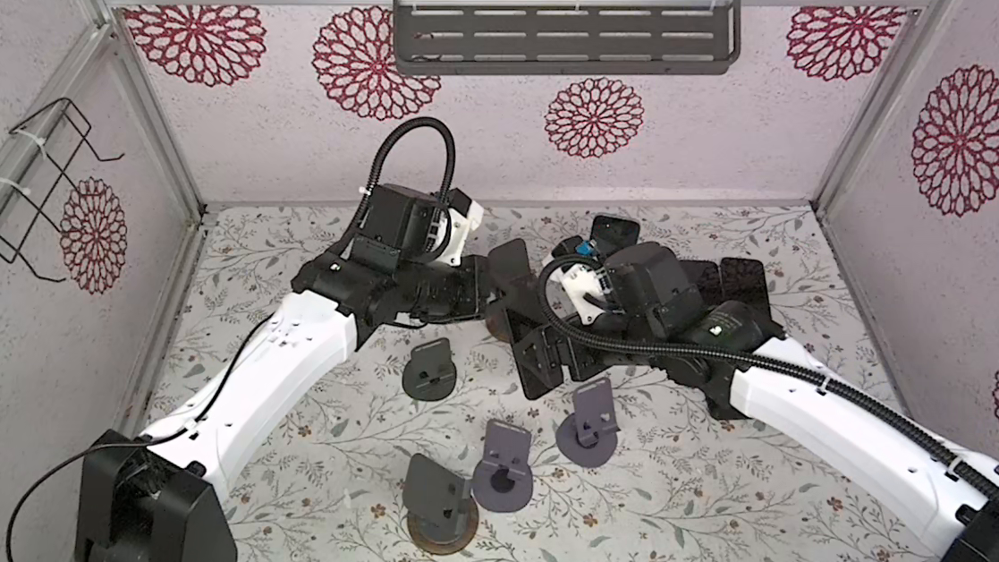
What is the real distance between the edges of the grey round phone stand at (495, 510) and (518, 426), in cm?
14.4
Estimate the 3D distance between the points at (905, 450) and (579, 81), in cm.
78.0
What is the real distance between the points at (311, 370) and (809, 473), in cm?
72.9
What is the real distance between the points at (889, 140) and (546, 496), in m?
0.815
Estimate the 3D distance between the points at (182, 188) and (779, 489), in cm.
109.2
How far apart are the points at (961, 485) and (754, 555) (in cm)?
46.4
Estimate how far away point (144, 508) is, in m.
0.478
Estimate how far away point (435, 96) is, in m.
1.110
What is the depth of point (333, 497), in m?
0.895
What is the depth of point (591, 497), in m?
0.895
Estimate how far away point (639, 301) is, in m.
0.625
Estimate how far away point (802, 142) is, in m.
1.191
